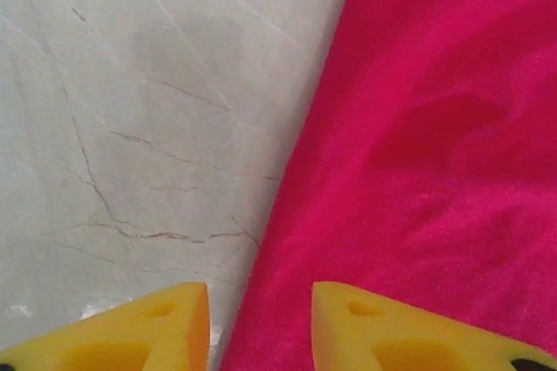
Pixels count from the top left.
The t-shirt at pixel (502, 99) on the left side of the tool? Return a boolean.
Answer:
False
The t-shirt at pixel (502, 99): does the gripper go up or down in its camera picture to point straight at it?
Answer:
up
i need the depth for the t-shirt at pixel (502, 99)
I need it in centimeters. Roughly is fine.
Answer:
15
